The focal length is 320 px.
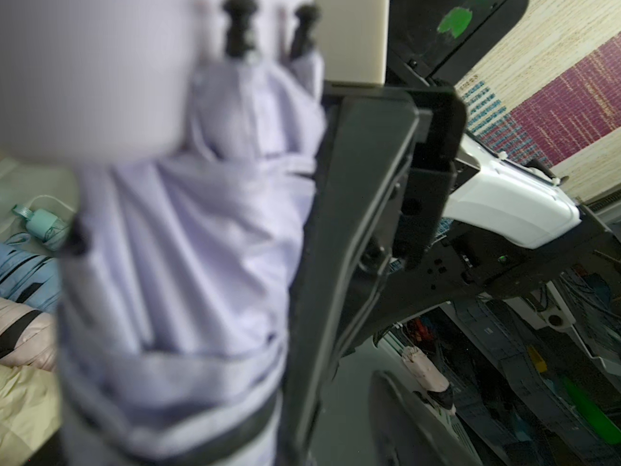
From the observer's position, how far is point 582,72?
2.019 ft

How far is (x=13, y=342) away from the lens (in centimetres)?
23.2

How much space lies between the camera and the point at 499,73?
0.617 m

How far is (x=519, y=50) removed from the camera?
59.6cm

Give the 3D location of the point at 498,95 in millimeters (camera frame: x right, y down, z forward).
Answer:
(336, -240, 638)

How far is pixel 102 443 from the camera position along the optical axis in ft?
0.133

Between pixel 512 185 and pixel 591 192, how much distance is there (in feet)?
1.929

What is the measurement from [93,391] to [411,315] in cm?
47.1

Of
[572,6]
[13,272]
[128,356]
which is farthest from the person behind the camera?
[572,6]

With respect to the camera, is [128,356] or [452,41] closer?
[128,356]

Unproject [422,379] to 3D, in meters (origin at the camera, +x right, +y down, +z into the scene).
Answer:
(0.264, 0.336, 0.886)

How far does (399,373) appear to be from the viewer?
85.8cm

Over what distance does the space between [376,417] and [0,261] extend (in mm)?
349

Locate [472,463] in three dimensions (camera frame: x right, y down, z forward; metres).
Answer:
(0.031, 0.042, 0.074)

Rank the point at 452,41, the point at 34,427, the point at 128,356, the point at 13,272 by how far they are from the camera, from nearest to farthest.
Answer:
the point at 128,356 < the point at 452,41 < the point at 34,427 < the point at 13,272

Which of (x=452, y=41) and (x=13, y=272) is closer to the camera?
(x=452, y=41)

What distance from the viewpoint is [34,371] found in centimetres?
22.6

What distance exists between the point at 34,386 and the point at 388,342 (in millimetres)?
811

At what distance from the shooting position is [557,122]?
661 mm

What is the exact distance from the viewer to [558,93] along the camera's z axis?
634 millimetres

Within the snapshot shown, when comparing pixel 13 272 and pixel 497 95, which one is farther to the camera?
pixel 497 95

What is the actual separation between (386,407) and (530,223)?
11.30 inches

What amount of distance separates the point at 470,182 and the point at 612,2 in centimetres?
54.3
